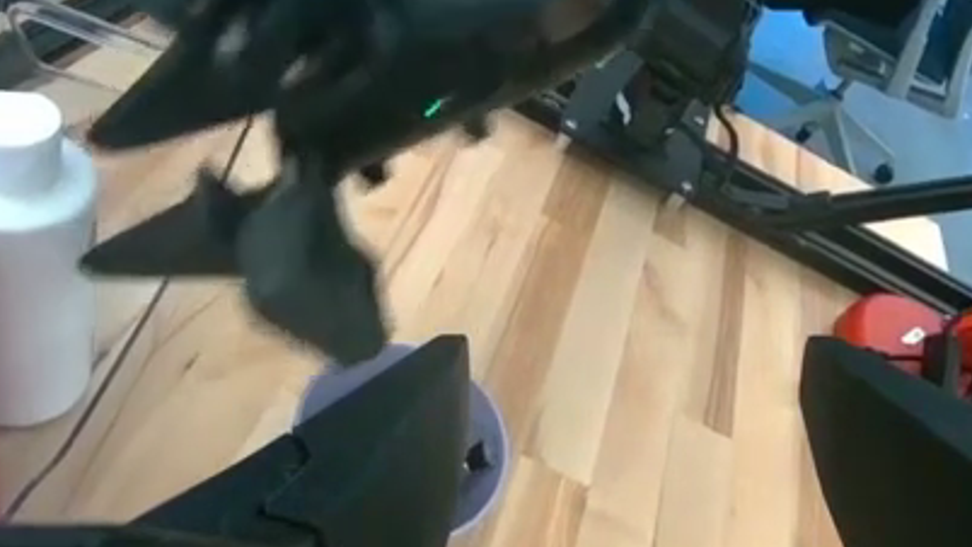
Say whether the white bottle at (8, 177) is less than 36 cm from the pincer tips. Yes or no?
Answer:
yes
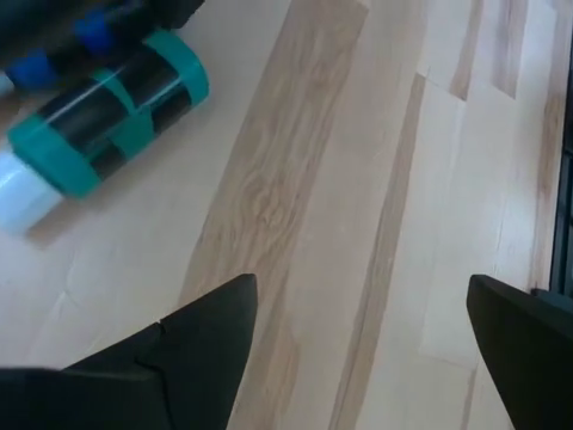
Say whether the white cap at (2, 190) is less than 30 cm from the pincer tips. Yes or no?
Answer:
yes
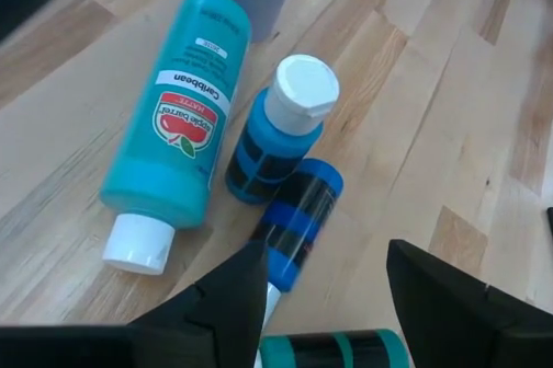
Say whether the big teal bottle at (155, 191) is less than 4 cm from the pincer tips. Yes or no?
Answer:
no
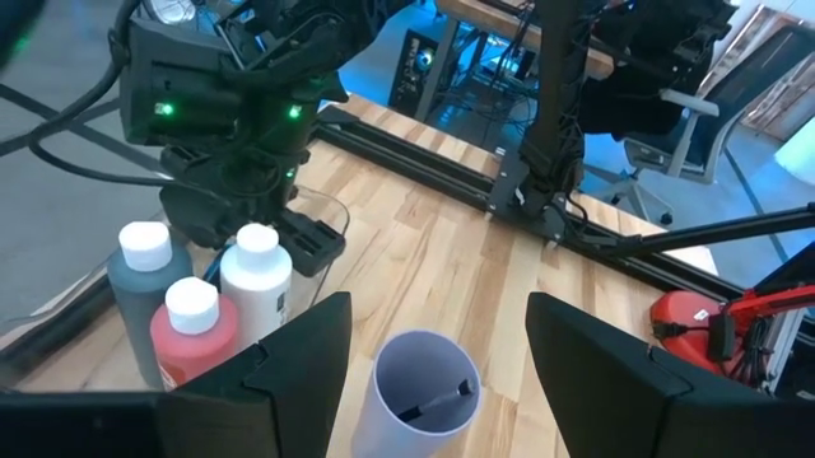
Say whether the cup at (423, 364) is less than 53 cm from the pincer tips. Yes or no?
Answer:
yes
